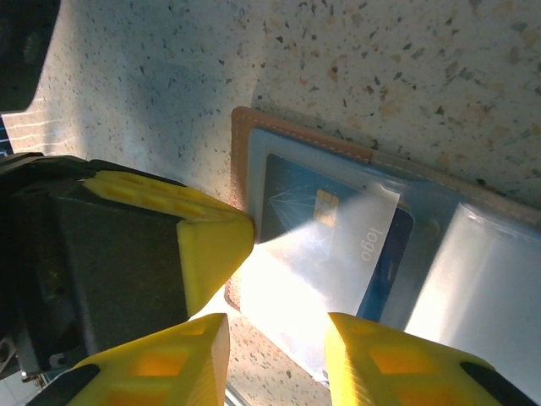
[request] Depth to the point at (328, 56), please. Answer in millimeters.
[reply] 99
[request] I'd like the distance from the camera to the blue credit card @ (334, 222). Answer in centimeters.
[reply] 10.6
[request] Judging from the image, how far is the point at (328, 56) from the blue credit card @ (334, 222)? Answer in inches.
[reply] 2.0
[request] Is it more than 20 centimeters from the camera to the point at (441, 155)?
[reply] nope
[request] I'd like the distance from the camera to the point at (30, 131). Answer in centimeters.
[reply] 36.7
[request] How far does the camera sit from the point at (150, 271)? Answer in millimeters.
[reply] 104
